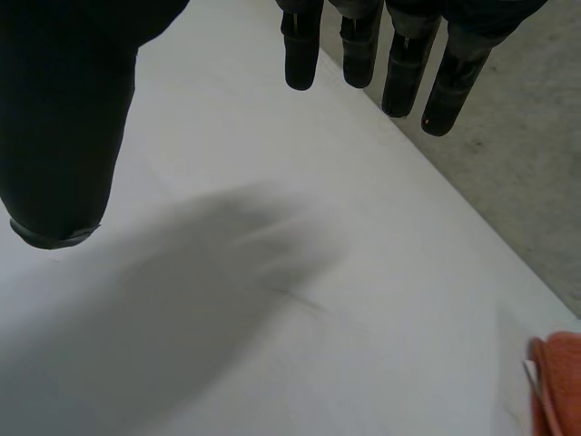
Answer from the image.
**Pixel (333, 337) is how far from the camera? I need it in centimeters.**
22.9 centimeters

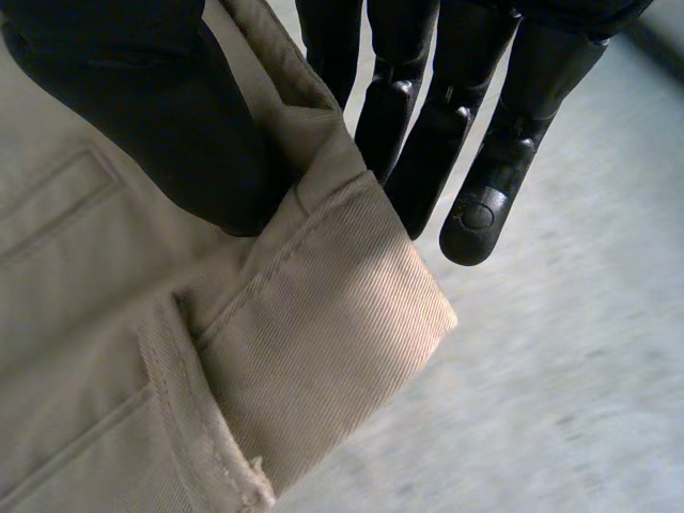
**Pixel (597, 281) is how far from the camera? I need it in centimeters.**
69.9 centimeters

